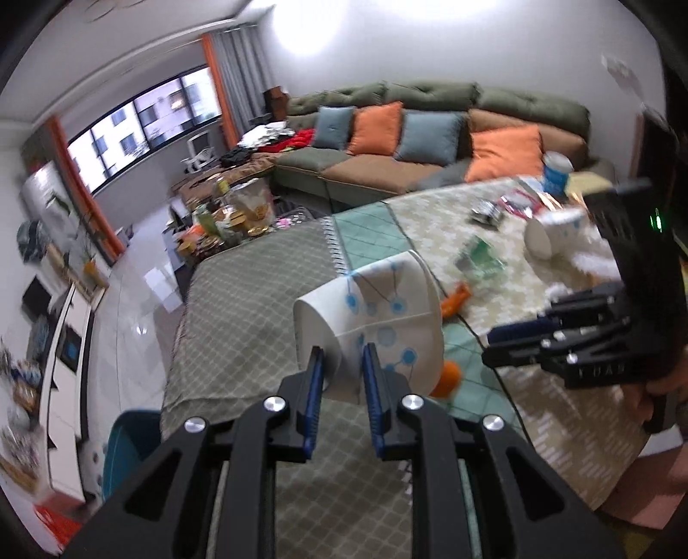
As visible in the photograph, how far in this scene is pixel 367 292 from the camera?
13.3cm

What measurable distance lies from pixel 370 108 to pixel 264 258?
1.835 meters

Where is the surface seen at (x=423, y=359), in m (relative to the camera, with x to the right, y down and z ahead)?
(0.043, 0.041, 0.139)

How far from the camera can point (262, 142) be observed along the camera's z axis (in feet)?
7.713

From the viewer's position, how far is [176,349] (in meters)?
0.258

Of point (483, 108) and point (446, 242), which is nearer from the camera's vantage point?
point (446, 242)

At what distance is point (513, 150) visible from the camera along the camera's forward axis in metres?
0.962

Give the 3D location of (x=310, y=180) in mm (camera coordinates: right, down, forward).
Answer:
(-250, -756, 1782)

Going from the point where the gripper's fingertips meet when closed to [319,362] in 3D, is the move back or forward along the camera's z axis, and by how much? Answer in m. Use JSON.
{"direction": "back", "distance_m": 0.025}

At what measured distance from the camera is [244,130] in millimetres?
2890

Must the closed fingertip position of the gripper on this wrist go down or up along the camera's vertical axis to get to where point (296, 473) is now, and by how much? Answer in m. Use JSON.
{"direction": "down", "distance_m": 0.100}

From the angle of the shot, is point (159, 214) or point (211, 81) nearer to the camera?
point (211, 81)

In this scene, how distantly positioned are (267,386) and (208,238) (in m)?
0.995

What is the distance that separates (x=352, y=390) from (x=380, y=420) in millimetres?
44

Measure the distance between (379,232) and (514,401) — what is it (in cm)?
25.6

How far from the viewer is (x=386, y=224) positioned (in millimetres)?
351

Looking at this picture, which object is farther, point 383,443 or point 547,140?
point 547,140

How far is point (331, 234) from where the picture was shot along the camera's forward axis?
349mm

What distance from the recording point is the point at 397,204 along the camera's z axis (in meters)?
0.374

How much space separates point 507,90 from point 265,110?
305.4 centimetres

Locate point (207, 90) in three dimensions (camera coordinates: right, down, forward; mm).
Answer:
(-2288, -3256, 3043)

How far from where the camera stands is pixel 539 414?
0.146 m

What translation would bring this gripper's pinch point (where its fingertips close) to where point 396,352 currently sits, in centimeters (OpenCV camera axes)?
(2.7, 0.0, 0.3)

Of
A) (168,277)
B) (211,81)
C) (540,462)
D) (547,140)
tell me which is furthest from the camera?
(211,81)

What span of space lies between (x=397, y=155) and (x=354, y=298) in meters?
1.624

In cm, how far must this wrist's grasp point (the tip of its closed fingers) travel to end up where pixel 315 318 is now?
2.8

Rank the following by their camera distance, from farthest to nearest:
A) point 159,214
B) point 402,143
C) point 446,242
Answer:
point 159,214, point 402,143, point 446,242
